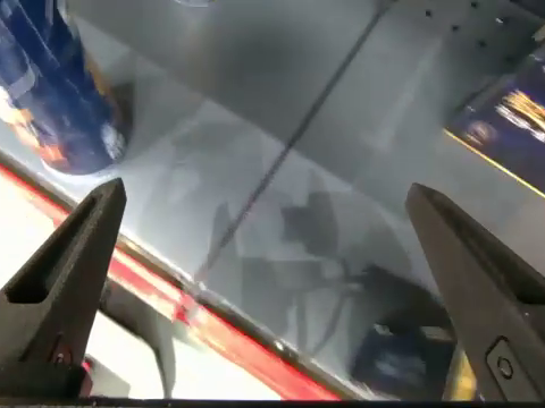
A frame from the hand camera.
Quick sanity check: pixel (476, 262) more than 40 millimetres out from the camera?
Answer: Yes.
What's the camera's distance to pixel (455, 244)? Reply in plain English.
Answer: In camera coordinates, pixel (455, 244) has a depth of 97 millimetres.
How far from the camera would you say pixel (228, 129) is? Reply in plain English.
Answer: Judging by eye, pixel (228, 129) is 285 millimetres from the camera.
